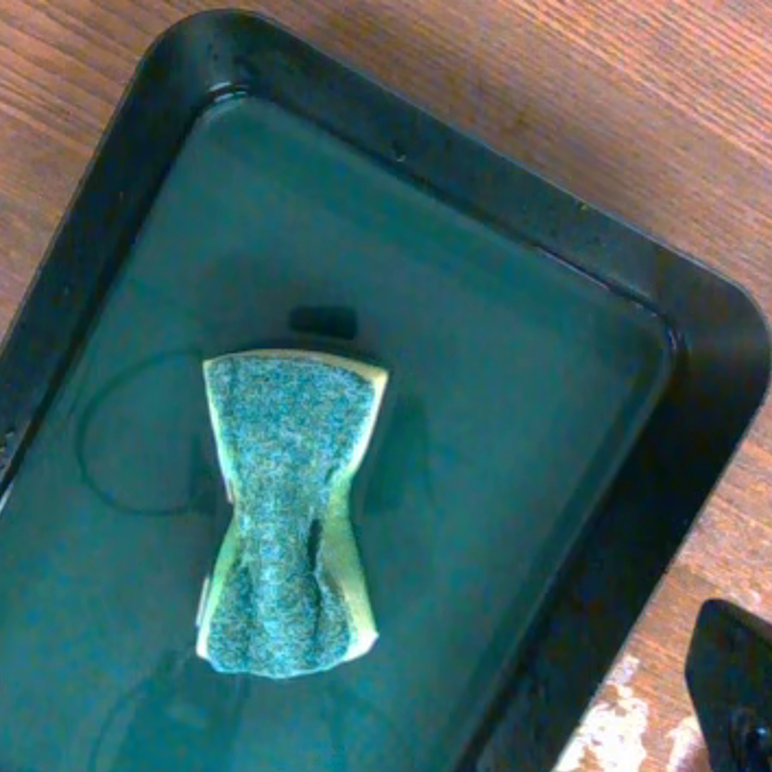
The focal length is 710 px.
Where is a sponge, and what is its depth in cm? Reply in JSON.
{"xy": [293, 400], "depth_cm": 20.0}
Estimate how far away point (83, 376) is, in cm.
22.4
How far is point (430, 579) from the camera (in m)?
0.24
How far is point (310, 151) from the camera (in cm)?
22.3
